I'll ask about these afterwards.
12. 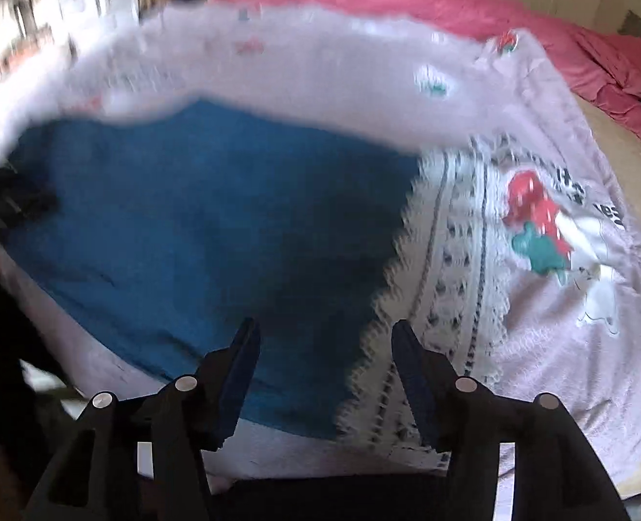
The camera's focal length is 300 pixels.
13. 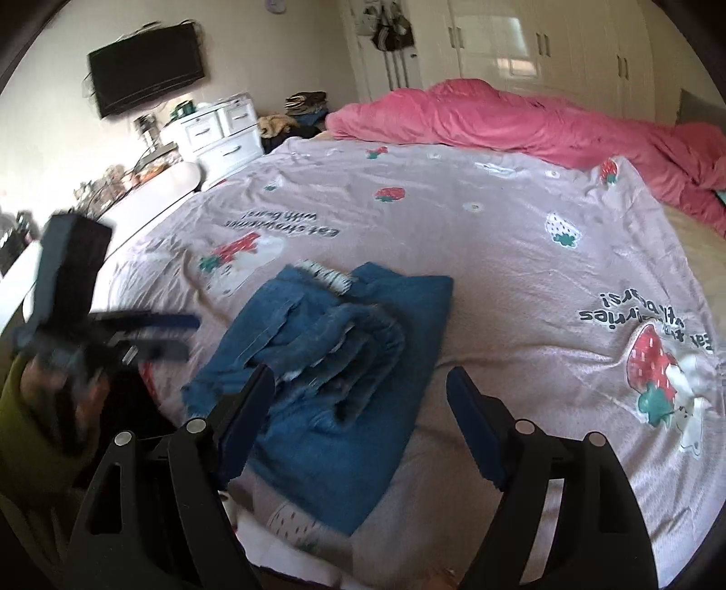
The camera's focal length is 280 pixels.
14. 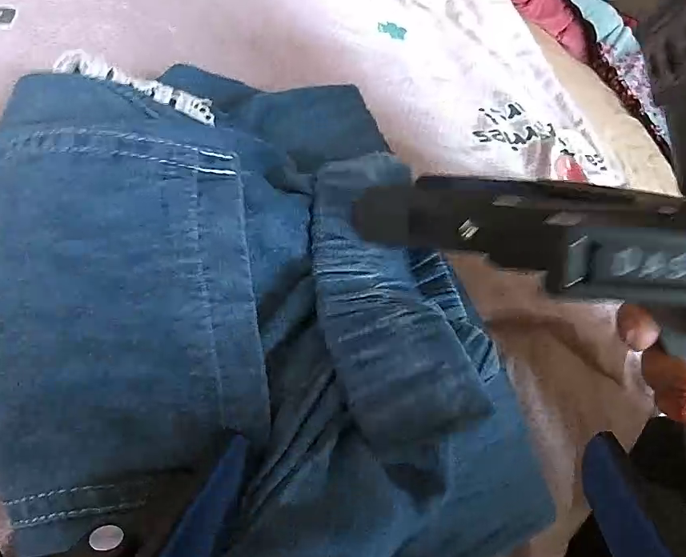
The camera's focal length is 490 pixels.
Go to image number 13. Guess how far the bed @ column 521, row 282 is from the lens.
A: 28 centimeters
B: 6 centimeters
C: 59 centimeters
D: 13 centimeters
A: 28 centimeters
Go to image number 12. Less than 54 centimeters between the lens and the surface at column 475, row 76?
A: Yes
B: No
A: Yes
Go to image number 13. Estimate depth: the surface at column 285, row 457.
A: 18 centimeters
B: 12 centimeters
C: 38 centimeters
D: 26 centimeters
A: 18 centimeters
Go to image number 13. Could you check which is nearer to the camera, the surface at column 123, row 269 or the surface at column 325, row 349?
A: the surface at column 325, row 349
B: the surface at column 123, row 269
A: the surface at column 325, row 349
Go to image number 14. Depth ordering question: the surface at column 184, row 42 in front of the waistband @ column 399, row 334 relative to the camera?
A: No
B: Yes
A: No
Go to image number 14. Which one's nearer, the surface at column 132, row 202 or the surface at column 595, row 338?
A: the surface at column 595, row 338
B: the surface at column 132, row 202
B: the surface at column 132, row 202
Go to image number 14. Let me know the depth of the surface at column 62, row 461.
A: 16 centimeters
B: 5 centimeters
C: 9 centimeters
C: 9 centimeters
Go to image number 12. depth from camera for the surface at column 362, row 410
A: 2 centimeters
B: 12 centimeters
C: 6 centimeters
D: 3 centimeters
B: 12 centimeters
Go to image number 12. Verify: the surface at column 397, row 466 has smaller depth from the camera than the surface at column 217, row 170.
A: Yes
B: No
A: Yes
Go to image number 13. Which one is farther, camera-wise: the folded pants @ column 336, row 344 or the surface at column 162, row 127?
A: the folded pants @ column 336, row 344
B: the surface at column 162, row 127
B: the surface at column 162, row 127
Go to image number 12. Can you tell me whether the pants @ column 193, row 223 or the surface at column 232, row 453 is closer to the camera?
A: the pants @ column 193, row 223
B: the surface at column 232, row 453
B: the surface at column 232, row 453
